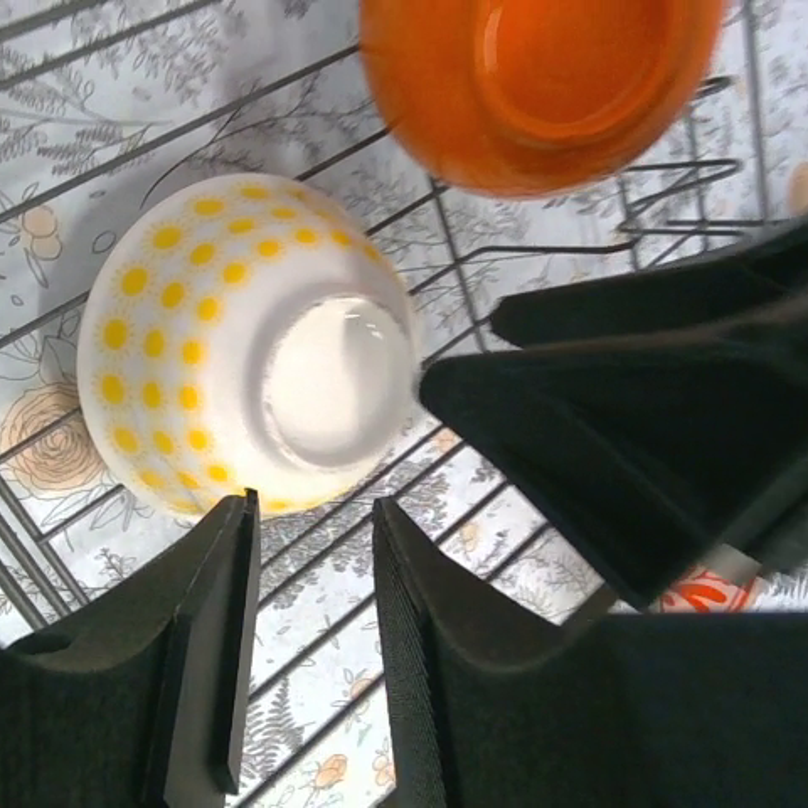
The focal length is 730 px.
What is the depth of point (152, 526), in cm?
27.5
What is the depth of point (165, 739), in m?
0.068
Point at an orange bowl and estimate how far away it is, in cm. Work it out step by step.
Position in the image: (529, 88)
Endpoints: (374, 98), (689, 98)
Apparent span = 689 - 374 = 315 px
True span: about 9.6 cm
Distance = focal length * true span / apparent span = 730 * 9.6 / 315 = 22.2 cm
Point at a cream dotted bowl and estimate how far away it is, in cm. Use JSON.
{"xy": [246, 374], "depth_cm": 19.7}
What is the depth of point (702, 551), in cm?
15.7
